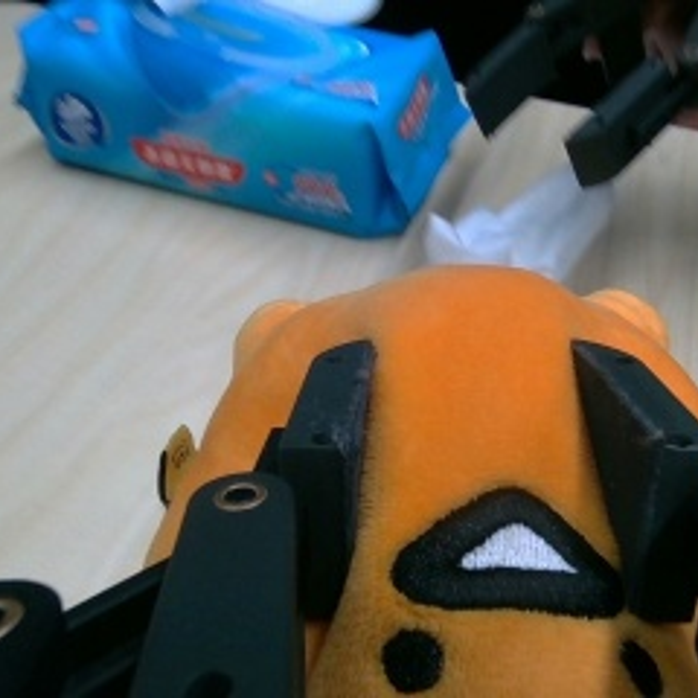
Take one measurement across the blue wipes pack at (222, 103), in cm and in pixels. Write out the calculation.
Real size: about 21.3 cm
Edges: (24, 68), (450, 144)
Size in pixels = sqrt((450 - 24)^2 + (144 - 68)^2) = 433 px
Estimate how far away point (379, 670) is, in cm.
7.2
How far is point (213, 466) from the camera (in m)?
0.099
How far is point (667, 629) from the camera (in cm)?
7.5
